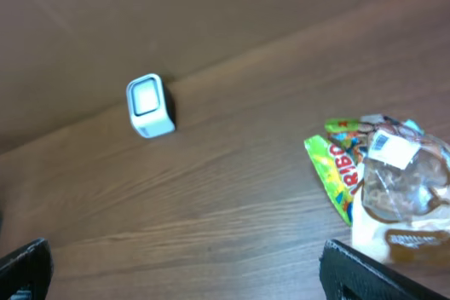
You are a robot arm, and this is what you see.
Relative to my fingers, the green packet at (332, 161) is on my right.
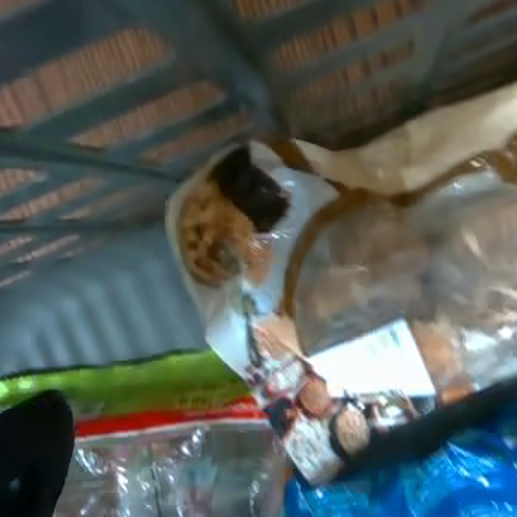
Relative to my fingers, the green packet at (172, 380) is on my left.
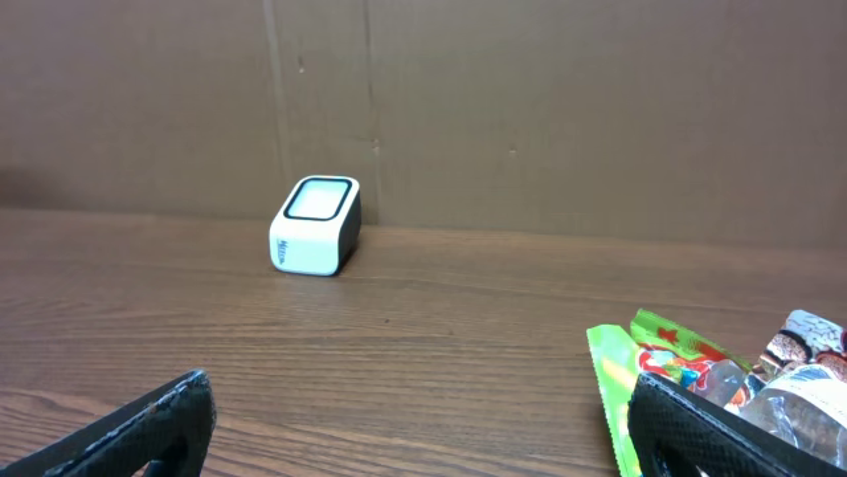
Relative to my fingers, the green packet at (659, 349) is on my right.
